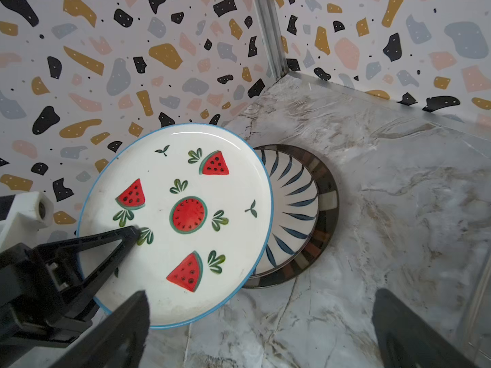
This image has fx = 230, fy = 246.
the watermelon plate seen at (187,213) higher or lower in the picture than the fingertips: higher
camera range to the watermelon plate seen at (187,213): 25.4cm
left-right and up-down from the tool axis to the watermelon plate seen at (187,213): left 8.4cm; down 6.4cm
